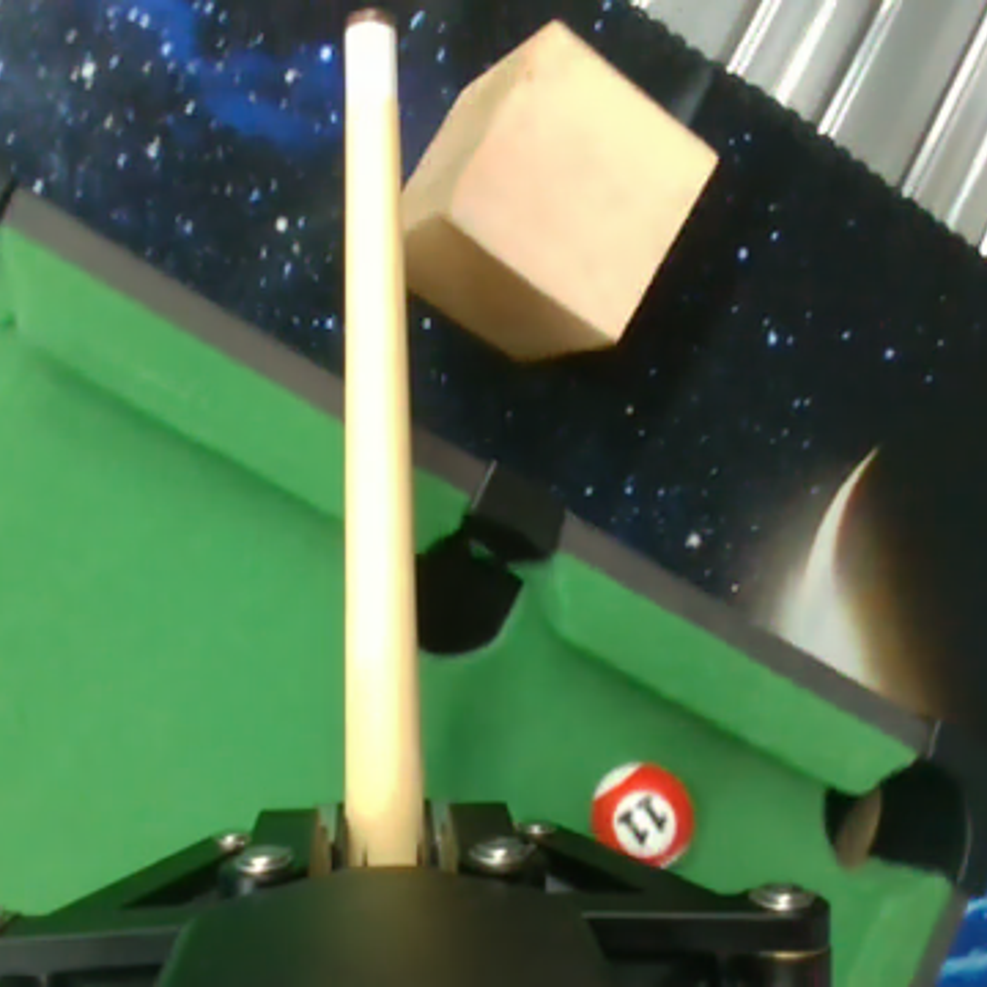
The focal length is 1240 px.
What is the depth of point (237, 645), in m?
0.29
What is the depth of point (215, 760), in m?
0.28
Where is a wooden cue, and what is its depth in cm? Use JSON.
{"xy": [382, 703], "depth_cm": 17.0}
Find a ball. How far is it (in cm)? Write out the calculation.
Position in the image: (645, 810)
Opposite edges: (599, 790), (691, 832)
Span in the image = sqrt((691 - 599)^2 + (832 - 790)^2) = 101 px
Physical span: about 2.4 cm
Depth = focal length * physical span / span in the image = 1240 * 2.4 / 101 = 29.5 cm
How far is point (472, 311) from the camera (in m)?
0.35
